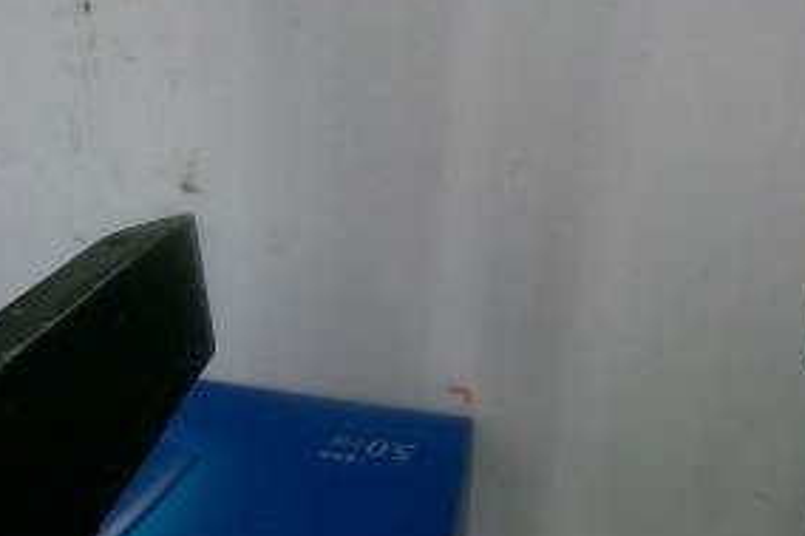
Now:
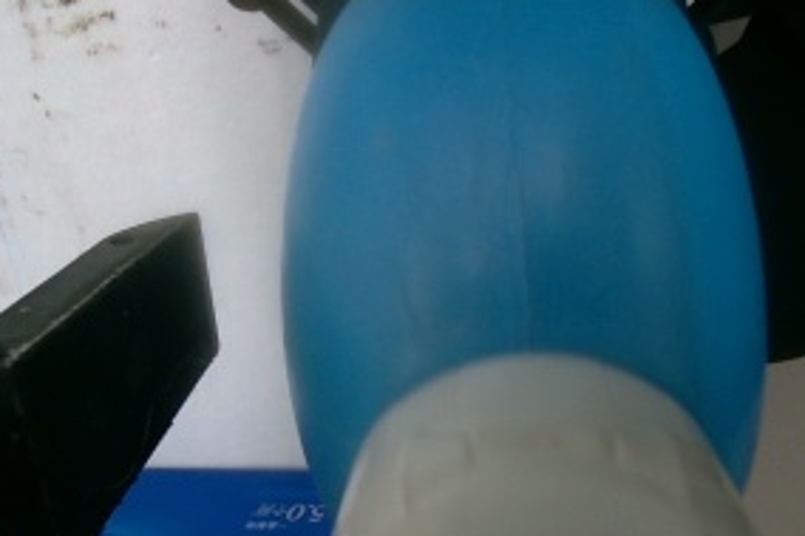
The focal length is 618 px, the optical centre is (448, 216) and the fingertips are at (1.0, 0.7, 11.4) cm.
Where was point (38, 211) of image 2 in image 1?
[129, 57]
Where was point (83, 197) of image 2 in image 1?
[183, 46]
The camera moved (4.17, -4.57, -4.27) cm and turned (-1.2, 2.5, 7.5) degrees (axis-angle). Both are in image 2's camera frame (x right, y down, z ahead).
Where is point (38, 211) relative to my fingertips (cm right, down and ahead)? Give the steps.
In image 1: (129, 57)
Lens distortion: small
With the camera's turn undone = (129, 57) rotated by (1.2, -2.5, -7.5) degrees = (73, 85)
Shift in y = 85 − 211 = -126 px
Pixels from centre = 85 − 216 = -131 px
Depth = (focal length × move down − pixels from centre × move ahead) ÷ shift = (618 × (-4.57) − (-131) × (-4.27)) ÷ (-126) = (-2824.26 − 559.37) ÷ (-126) = -3383.63 ÷ (-126) = 26.9 cm
Right of the camera ≈ -18.1 cm
Down from the camera ≈ -0.2 cm
Offset = (right, down, depth) − fingertips = (-18.1, -0.2, 26.9) − (1.0, 0.7, 11.4) = (-19.1, -0.9, 15.5) cm
Between the fingers? no
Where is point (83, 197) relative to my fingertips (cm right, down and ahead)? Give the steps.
In image 1: (183, 46)
Lens distortion: small
With the camera's turn undone = (183, 46) rotated by (1.2, -2.5, -7.5) degrees = (127, 67)
Shift in y = 67 − 197 = -130 px
Pixels from centre = 67 − 216 = -149 px
Depth = (focal length × move down − pixels from centre × move ahead) ÷ shift = (618 × (-4.57) − (-149) × (-4.27)) ÷ (-130) = (-2824.26 − 636.23) ÷ (-130) = -3460.49 ÷ (-130) = 26.6 cm
Right of the camera ≈ -15.9 cm
Down from the camera ≈ -0.8 cm
Offset = (right, down, depth) − fingertips = (-15.9, -0.8, 26.6) − (1.0, 0.7, 11.4) = (-16.9, -1.5, 15.2) cm
Between the fingers? no
